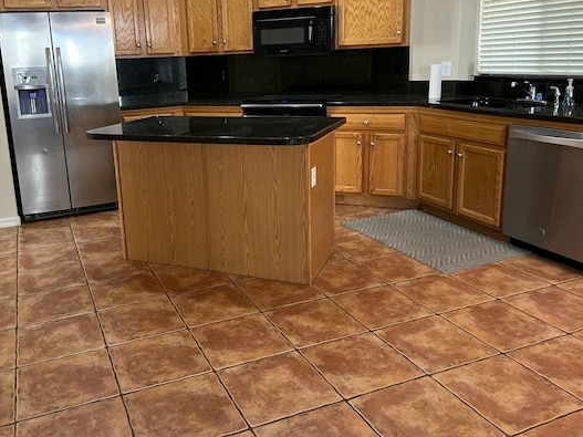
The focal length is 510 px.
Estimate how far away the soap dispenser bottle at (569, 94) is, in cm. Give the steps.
Endpoints: (568, 78), (568, 115)
Physical size ≈ 24.4 cm
Size in the image = 115 - 78 = 37 px
Distance from the camera = focal length * physical size / size in the image = 510 * 24.4 / 37 = 336.3 cm
